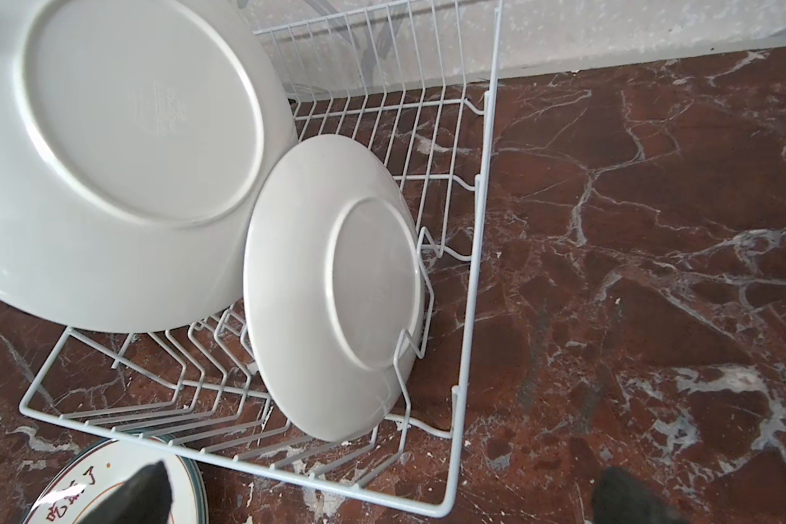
How far must you still advance to be level with the round white plate @ 65,121?
approx. 126 millimetres
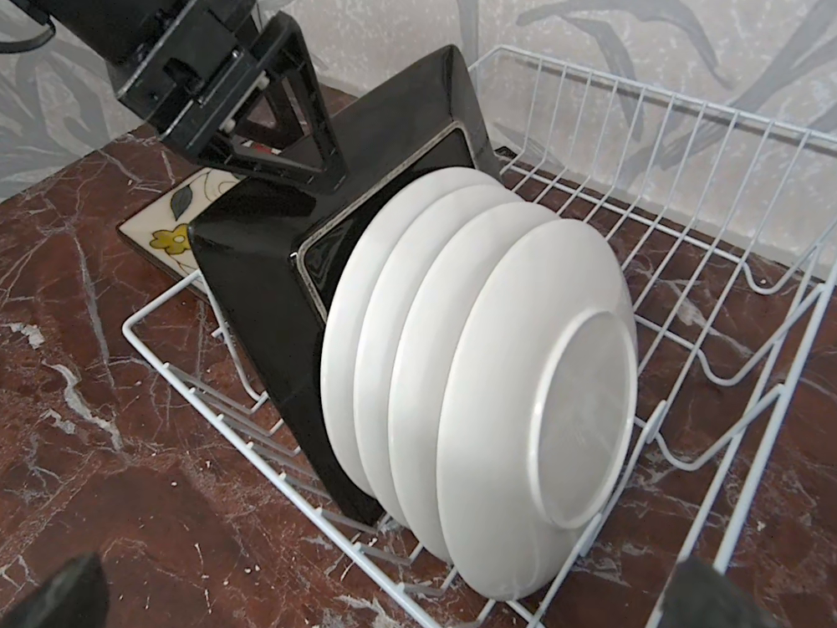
How far must you still advance to be level with the black-backed square plate @ 273,292?
approx. 182 millimetres
